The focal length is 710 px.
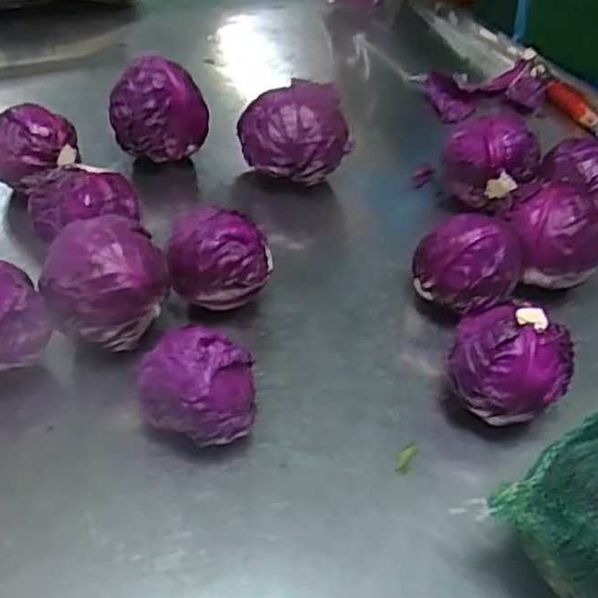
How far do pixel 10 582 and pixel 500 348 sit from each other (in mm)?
427

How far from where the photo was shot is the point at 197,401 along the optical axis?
1.839 feet

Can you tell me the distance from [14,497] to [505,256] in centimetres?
50.1

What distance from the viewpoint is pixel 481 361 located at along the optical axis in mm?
610

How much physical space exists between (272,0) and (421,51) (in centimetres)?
30.5

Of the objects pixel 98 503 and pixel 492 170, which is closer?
pixel 98 503

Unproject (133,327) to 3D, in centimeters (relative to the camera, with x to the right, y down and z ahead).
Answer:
(-14.8, 2.5, 63.3)

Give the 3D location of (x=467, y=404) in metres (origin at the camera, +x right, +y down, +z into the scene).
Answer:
(0.150, 0.094, 0.636)

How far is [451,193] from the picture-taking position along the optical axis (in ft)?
2.88

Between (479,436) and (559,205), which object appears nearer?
(479,436)

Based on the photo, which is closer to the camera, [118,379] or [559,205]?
[118,379]

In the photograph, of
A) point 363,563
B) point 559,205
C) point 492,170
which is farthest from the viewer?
point 492,170

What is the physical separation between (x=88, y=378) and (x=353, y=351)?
0.26 metres

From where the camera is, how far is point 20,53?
3.918 ft

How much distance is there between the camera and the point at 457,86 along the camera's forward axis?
3.467 feet

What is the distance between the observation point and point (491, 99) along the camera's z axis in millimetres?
1061

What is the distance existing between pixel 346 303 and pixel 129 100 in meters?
0.35

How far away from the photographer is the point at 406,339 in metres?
0.74

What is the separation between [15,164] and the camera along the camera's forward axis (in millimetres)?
795

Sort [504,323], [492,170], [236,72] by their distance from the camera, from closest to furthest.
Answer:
[504,323] < [492,170] < [236,72]

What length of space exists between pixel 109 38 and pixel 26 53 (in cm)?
14.1

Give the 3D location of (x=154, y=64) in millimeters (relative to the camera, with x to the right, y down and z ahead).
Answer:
(-165, -267, 818)

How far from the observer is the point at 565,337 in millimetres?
624
